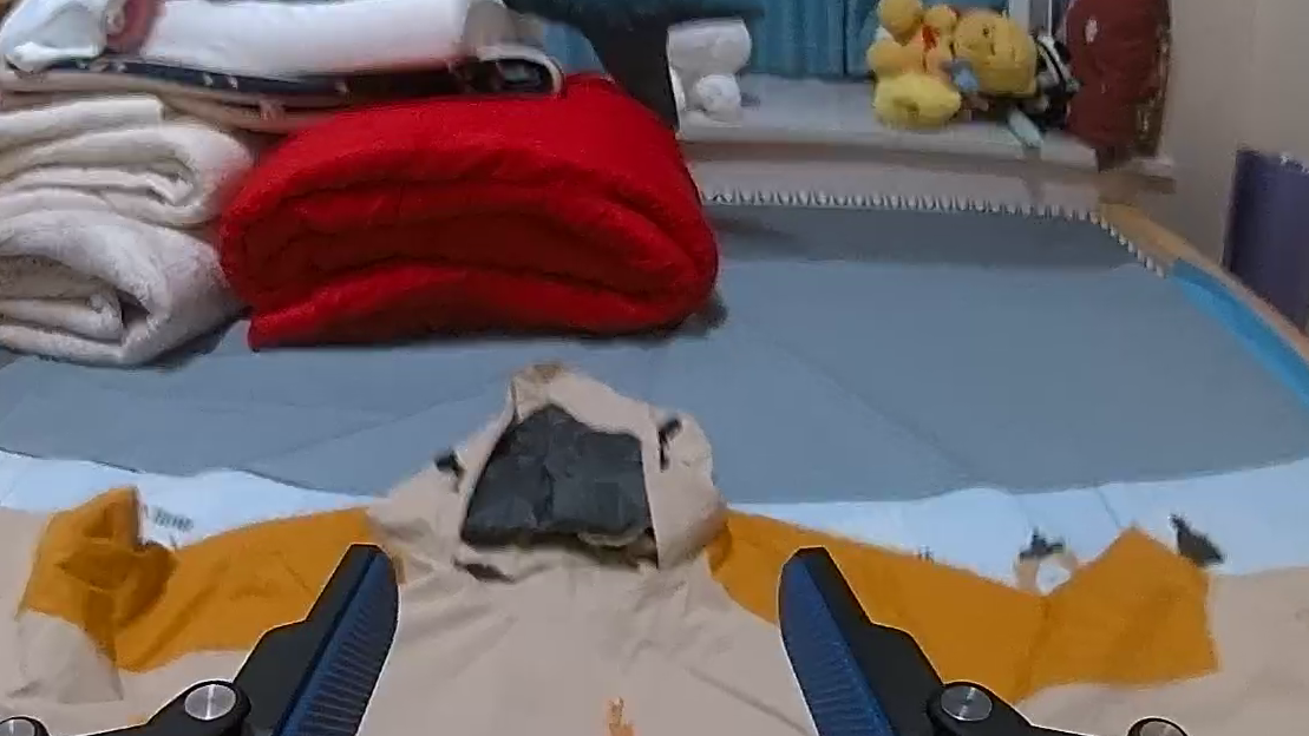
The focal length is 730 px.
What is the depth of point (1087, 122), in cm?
108.0
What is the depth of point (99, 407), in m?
0.742
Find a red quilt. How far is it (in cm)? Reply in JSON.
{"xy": [406, 221], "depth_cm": 74.9}
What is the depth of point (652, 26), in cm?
85.2
